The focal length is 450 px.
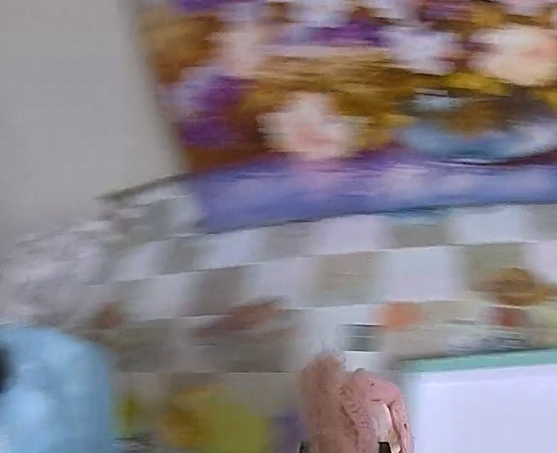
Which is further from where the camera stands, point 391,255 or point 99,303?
point 99,303

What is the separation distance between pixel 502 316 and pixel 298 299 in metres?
0.18

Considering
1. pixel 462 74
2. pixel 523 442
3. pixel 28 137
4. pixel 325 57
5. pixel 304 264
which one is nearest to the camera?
pixel 523 442

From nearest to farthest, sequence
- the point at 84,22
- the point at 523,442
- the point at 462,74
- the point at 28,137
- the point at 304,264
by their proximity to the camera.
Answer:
the point at 523,442, the point at 462,74, the point at 304,264, the point at 84,22, the point at 28,137

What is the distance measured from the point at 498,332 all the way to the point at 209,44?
365mm

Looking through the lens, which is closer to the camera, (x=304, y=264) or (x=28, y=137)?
(x=304, y=264)

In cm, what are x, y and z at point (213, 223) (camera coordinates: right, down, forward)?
(-7.4, -0.4, 50.9)

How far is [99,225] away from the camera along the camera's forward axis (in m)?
0.65

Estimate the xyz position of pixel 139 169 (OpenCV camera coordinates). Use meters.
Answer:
(-0.200, -0.088, 0.626)

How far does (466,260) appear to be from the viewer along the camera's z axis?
36.2cm

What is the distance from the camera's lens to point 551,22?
306 millimetres

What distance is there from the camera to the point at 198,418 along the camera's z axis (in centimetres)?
33.1

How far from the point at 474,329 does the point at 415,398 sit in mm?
74

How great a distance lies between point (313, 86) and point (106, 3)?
303 mm

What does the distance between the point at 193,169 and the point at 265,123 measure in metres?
0.10

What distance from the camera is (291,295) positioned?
403mm

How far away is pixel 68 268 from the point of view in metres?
0.60

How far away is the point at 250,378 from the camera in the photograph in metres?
0.35

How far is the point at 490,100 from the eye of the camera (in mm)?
357

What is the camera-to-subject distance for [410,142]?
40.0 centimetres

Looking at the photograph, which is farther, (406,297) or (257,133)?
(257,133)

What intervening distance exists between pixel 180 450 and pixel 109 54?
0.48 meters

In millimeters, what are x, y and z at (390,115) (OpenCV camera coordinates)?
(98, -104, 395)
